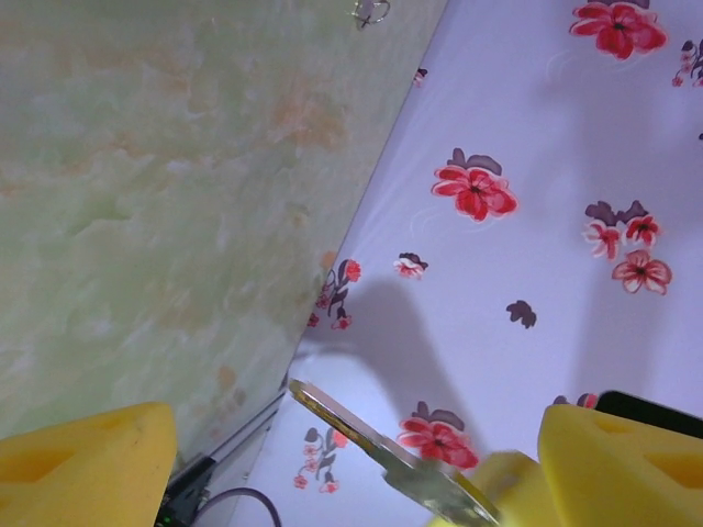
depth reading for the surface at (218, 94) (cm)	20.0
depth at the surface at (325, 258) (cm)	53.2
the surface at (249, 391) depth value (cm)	46.7
